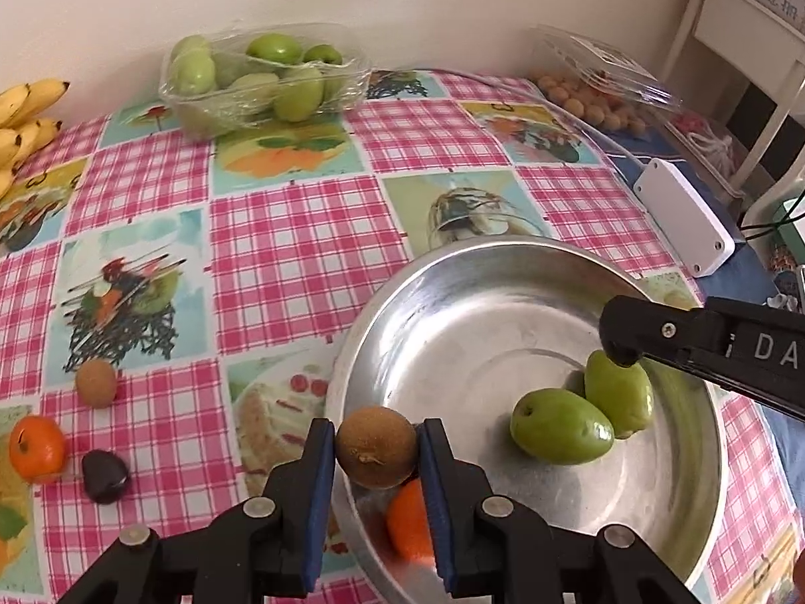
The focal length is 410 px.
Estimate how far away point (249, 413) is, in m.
0.198
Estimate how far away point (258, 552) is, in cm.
7.0
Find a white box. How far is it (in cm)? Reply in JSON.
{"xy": [683, 216], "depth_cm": 28.4}
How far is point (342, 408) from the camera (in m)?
0.171
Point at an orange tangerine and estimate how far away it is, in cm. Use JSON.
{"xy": [411, 518], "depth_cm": 15.0}
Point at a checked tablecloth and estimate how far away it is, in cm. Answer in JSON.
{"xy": [301, 249], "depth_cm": 25.4}
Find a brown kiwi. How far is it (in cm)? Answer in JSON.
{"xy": [376, 446], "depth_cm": 11.3}
